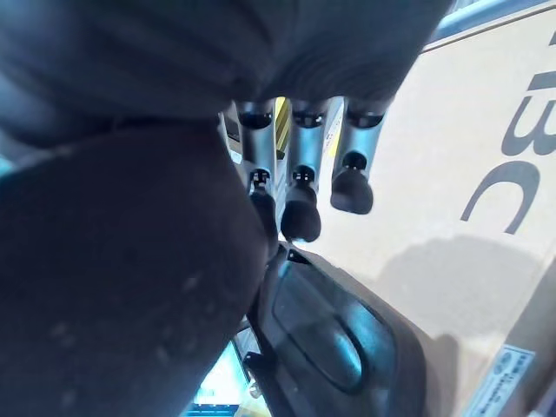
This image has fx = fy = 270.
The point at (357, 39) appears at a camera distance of 61 mm.
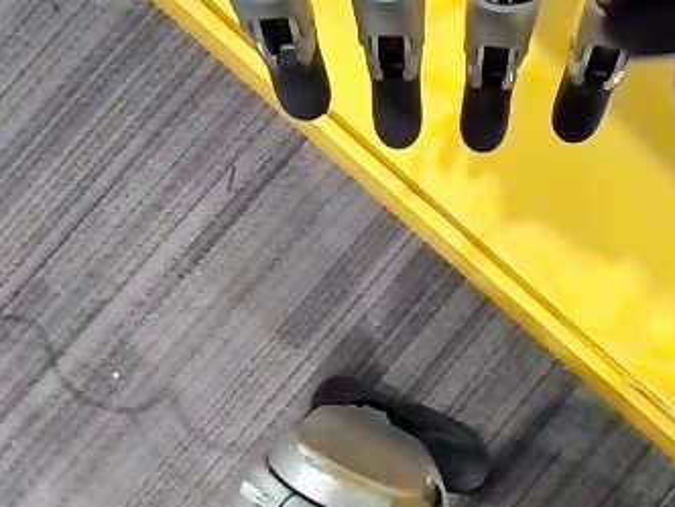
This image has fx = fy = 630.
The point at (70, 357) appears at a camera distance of 716 mm.
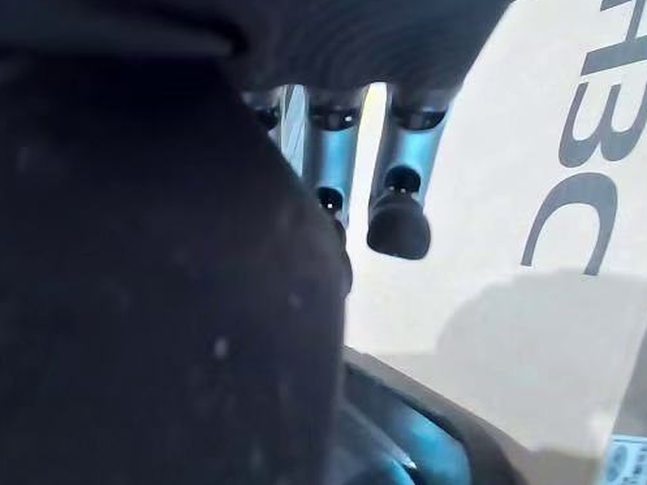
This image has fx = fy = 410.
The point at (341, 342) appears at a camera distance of 71 mm.
